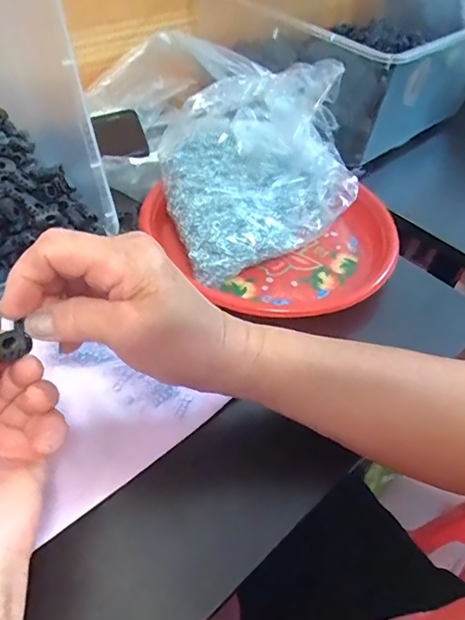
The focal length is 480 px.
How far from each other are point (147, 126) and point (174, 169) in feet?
0.459

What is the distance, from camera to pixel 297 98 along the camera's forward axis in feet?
1.492

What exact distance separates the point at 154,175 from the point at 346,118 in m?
0.226

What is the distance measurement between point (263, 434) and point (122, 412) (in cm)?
10.2

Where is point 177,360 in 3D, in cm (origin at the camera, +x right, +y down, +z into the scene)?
(-2.9, 2.6, 25.4)

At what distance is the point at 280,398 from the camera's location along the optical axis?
0.930 feet

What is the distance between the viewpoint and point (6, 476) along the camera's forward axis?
0.735 feet

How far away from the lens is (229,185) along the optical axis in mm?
457

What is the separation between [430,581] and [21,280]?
1.560ft

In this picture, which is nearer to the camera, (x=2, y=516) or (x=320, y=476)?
(x=2, y=516)

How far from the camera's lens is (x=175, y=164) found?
18.86 inches

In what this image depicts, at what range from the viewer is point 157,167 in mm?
485

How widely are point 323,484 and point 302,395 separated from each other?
0.083 m

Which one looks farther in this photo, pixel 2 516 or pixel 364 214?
pixel 364 214

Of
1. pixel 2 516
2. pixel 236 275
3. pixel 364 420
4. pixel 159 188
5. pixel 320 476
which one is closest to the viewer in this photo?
pixel 2 516

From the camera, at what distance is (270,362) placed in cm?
27.3

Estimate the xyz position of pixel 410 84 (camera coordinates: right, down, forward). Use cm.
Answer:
(18.8, -23.9, 51.0)

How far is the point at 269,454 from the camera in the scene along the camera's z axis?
33.9 centimetres

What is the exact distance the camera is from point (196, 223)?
43.1 centimetres

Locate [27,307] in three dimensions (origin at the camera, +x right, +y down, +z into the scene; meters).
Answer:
(-0.108, -0.001, 0.253)

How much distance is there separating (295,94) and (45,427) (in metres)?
0.367

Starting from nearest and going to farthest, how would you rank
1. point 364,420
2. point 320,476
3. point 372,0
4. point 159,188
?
point 364,420 < point 320,476 < point 159,188 < point 372,0
